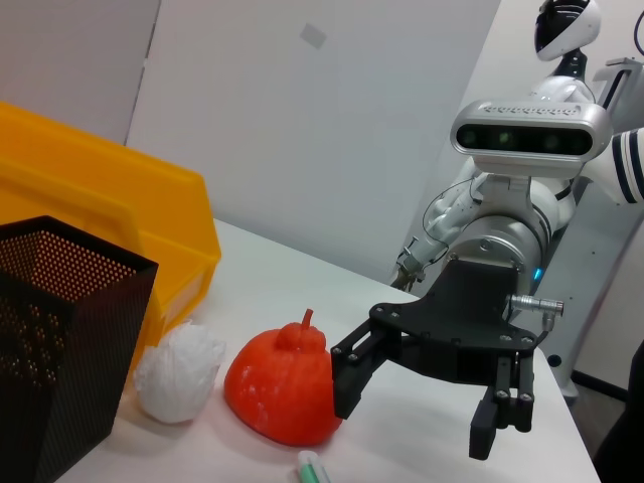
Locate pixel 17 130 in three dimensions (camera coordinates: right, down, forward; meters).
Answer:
(-0.238, -0.091, 0.496)

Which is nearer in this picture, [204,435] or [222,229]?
[204,435]

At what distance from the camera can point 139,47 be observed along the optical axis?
30.38 inches

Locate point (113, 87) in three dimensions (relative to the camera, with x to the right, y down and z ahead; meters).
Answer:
(-0.244, -0.190, 0.748)

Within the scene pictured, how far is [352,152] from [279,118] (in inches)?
4.17

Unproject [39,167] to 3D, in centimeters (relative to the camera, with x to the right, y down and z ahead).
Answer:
(-22.3, -6.2, 50.1)

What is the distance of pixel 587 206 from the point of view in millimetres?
1778

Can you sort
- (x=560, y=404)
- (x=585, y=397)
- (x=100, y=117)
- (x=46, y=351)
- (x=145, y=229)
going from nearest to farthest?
(x=46, y=351), (x=145, y=229), (x=560, y=404), (x=100, y=117), (x=585, y=397)

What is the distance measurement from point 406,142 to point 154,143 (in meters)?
0.336

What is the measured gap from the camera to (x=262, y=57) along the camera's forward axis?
783 millimetres

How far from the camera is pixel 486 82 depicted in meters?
2.399

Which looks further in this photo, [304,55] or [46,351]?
[304,55]

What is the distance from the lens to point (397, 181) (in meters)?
0.807

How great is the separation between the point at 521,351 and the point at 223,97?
575 millimetres

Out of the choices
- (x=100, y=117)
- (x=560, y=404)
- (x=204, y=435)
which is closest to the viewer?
(x=204, y=435)

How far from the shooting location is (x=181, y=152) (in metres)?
0.830

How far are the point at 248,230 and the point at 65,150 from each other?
37.2 cm

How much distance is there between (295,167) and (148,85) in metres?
0.220

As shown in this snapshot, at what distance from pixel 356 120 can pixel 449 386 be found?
0.373 m

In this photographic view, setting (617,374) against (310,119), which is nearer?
(310,119)

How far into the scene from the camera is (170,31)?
2.584 ft

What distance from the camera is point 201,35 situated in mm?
784

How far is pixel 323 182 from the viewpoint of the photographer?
818 mm
